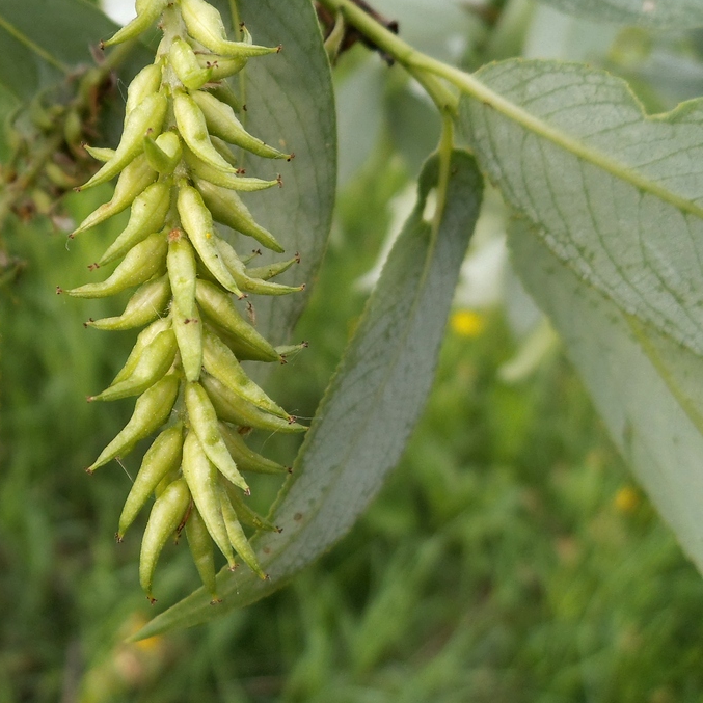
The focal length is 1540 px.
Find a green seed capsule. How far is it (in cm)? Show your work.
Position in the image: (206, 492)
Edge pixels: (187, 435), (228, 564)
Size in pixels = sqrt((228 - 187)^2 + (564 - 435)^2) = 135 px
Real size ≈ 1.2 cm
Depth = focal length * real size / size in pixels = 1540 * 1.2 / 135 = 13.7 cm
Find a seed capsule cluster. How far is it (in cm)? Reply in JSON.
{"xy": [185, 289], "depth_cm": 13.3}
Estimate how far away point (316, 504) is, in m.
0.164
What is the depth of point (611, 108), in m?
0.158
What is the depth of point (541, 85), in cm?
16.2
